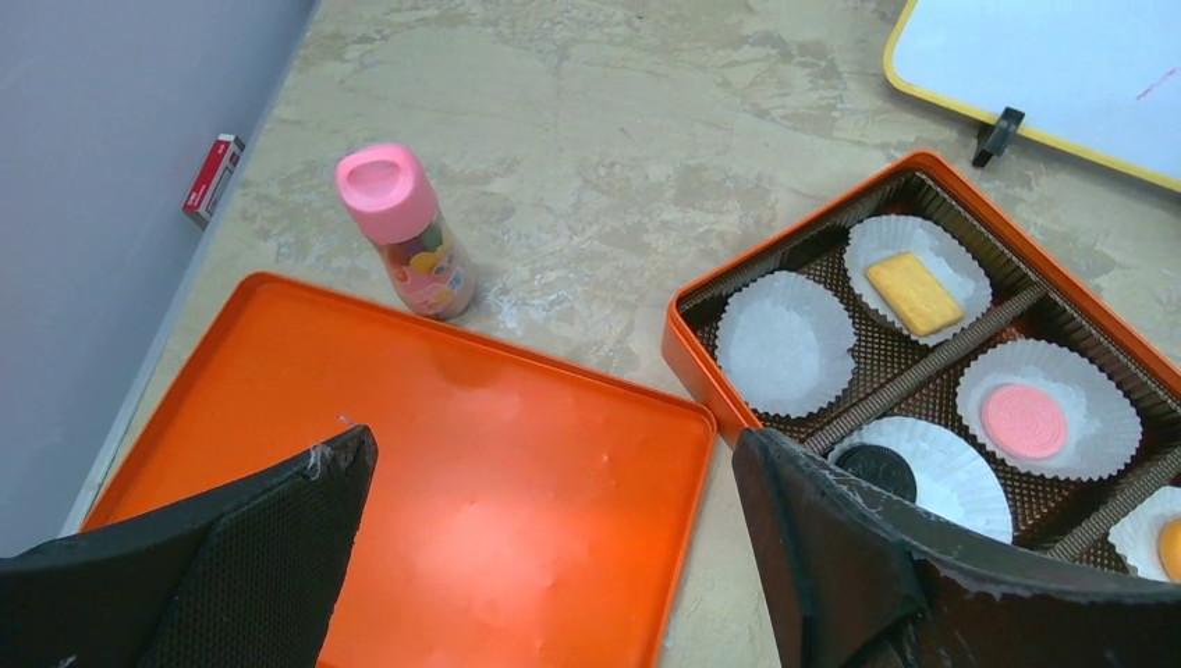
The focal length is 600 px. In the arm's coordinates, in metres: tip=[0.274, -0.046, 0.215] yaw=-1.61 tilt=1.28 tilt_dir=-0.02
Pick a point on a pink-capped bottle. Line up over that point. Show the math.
Pink-capped bottle: at (383, 187)
Spot straight below the gripper: (597, 545)
Error right in the image ≈ -0.098 m
Error up in the image ≈ 0.146 m
Image right, in the arm's axes = (cos(yaw), sin(yaw)) = (cos(-1.61), sin(-1.61)) = (-0.039, -0.999)
Image up, in the arm's axes = (-sin(yaw), cos(yaw)) = (0.999, -0.039)
Move = error right · image right + error up · image up = -0.098 · (-0.039, -0.999) + 0.146 · (0.999, -0.039) = (0.150, 0.092) m
New position = tip + move = (0.274, -0.046) + (0.150, 0.092) = (0.424, 0.046) m
Length of the move = √(0.150² + 0.092²) = 0.176 m
Lined up before moving (within 0.02 m)? 0.176 ≥ 0.02, so no
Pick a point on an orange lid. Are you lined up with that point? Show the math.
Orange lid: at (522, 536)
Spot straight below the gripper: (597, 545)
Error right in the image ≈ -0.041 m
Error up in the image ≈ 0.004 m
Image right, in the arm's axes = (cos(yaw), sin(yaw)) = (cos(-1.61), sin(-1.61)) = (-0.039, -0.999)
Image up, in the arm's axes = (-sin(yaw), cos(yaw)) = (0.999, -0.039)
Move = error right · image right + error up · image up = -0.041 · (-0.039, -0.999) + 0.004 · (0.999, -0.039) = (0.006, 0.041) m
New position = tip + move = (0.274, -0.046) + (0.006, 0.041) = (0.280, -0.005) m
Length of the move = √(0.006² + 0.041²) = 0.041 m
Lined up (within 0.02 m)? 0.041 ≥ 0.02, so no
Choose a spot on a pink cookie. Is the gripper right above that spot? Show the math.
Pink cookie: at (1022, 418)
Spot straight below the gripper: (597, 545)
Error right in the image ≈ 0.244 m
Error up in the image ≈ 0.067 m
Image right, in the arm's axes = (cos(yaw), sin(yaw)) = (cos(-1.61), sin(-1.61)) = (-0.039, -0.999)
Image up, in the arm's axes = (-sin(yaw), cos(yaw)) = (0.999, -0.039)
Move = error right · image right + error up · image up = 0.244 · (-0.039, -0.999) + 0.067 · (0.999, -0.039) = (0.057, -0.246) m
New position = tip + move = (0.274, -0.046) + (0.057, -0.246) = (0.331, -0.292) m
Length of the move = √(0.057² + (-0.246)²) = 0.253 m
Lined up (within 0.02 m)? 0.253 ≥ 0.02, so no
